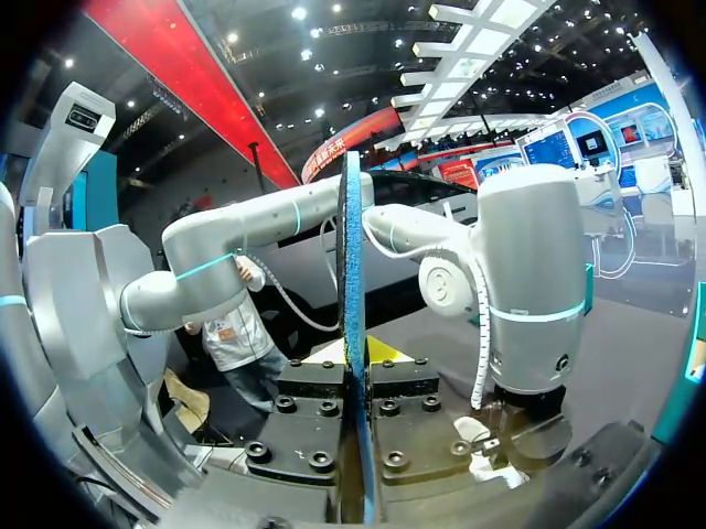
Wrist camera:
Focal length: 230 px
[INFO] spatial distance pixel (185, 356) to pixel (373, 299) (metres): 3.21
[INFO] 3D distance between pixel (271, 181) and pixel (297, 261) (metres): 4.50
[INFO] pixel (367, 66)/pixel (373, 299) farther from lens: pixel (367, 66)
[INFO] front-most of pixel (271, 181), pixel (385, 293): pixel (385, 293)
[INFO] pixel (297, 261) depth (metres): 2.66
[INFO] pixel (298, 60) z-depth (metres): 3.71
